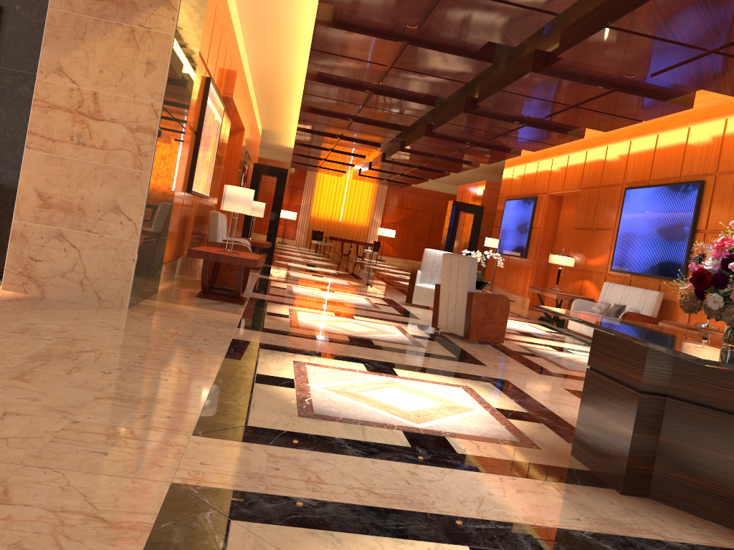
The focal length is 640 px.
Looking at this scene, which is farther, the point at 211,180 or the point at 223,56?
the point at 211,180

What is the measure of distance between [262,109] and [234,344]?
15169mm

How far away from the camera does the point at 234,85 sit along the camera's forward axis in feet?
32.3

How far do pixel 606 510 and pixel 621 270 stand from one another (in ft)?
27.8

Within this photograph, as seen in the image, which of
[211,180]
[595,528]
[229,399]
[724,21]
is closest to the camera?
[595,528]

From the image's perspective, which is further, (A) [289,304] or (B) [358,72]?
(B) [358,72]

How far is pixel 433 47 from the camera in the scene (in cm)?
749

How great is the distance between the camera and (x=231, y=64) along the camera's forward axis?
33.3ft

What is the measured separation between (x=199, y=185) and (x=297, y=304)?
219 cm

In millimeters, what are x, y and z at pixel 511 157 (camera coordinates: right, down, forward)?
(3202, -2051, 14082)

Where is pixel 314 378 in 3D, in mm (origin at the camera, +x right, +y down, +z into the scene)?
(-346, 847, 4171)

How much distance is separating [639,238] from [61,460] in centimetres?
967

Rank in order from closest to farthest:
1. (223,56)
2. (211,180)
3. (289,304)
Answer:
(289,304), (223,56), (211,180)

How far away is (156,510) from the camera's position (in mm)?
2020

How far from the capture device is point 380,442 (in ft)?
10.2

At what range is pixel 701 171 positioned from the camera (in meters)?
9.02

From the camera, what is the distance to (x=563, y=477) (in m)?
3.06

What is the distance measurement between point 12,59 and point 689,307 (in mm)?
6313

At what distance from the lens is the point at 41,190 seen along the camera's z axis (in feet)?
17.5

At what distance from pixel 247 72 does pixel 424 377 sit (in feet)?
34.5

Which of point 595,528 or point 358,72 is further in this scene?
point 358,72

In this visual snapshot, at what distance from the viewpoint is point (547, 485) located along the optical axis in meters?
2.91

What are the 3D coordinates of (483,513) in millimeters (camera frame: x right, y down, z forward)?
(451, 1022, 2461)
